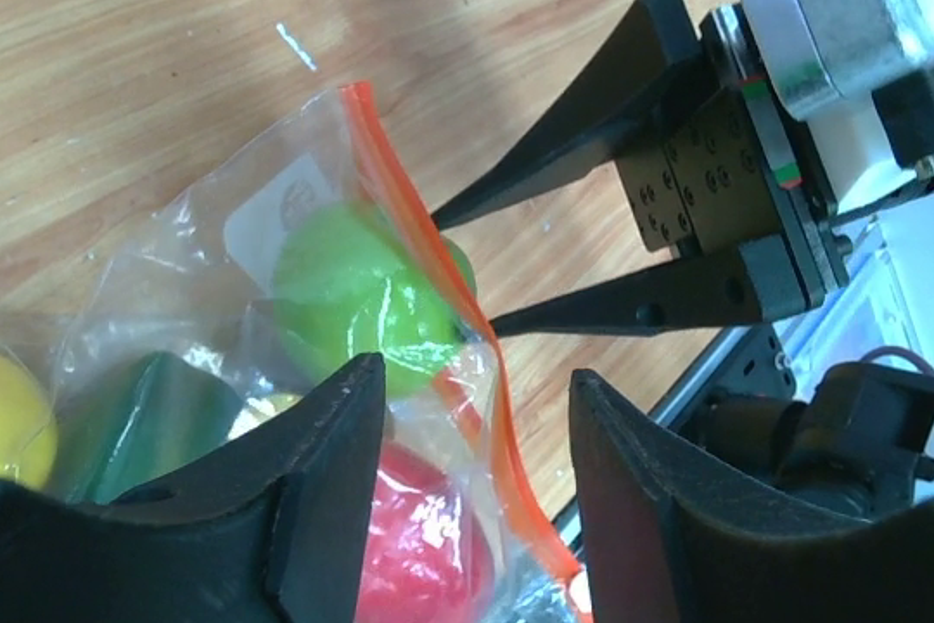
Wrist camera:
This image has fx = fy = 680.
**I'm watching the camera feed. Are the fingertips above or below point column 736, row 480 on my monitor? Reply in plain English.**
The fingertips appear above point column 736, row 480 in the 2D image.

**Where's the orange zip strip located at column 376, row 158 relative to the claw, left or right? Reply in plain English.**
To grasp the orange zip strip located at column 376, row 158, the jaws have to slide left.

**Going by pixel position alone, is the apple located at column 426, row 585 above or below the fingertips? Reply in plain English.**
The apple located at column 426, row 585 appears below the fingertips in the photo.

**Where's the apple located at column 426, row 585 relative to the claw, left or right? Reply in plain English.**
To grasp the apple located at column 426, row 585, the jaws have to slide left.

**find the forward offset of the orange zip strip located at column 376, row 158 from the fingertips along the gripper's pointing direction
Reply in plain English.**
Counting only the direction the gripper points, the orange zip strip located at column 376, row 158 is ahead of the jaw tips by 108mm.

